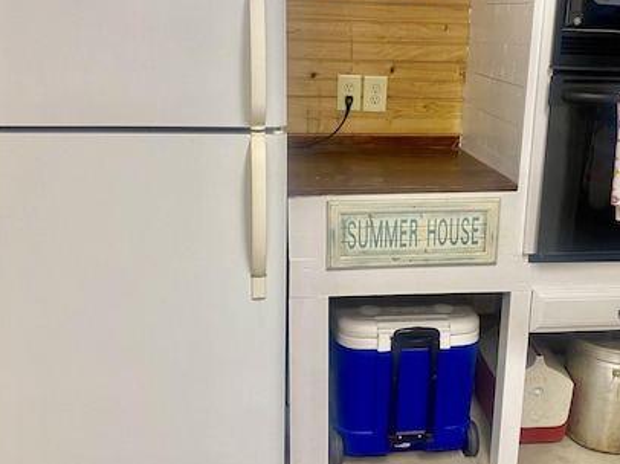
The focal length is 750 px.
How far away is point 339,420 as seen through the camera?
221cm

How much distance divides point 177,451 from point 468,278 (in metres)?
0.83

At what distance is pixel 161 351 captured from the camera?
5.64 feet

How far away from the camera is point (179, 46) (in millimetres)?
1529

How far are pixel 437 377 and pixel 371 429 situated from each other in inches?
9.7

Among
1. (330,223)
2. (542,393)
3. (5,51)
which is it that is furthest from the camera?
(542,393)

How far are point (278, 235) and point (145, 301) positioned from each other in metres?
0.32

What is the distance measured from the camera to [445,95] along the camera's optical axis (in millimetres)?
2363

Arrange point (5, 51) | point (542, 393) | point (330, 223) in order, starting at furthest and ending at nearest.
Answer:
1. point (542, 393)
2. point (330, 223)
3. point (5, 51)

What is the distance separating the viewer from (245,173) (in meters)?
1.61

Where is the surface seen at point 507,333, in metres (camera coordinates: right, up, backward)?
(0.54, -0.28, -2.00)

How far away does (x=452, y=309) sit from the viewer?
215 centimetres

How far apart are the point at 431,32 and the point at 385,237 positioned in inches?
30.8

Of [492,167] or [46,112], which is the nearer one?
[46,112]

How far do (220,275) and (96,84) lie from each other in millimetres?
478

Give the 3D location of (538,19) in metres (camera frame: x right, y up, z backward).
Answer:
(0.56, 0.52, -1.77)

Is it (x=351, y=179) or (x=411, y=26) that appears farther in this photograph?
(x=411, y=26)

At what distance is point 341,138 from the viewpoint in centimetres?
236

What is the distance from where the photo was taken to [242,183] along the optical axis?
162 centimetres

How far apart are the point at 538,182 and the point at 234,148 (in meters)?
0.79

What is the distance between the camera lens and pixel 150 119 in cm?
156

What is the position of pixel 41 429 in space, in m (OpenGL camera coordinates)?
(-0.59, -0.44, -1.74)

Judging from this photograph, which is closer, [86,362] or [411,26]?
[86,362]
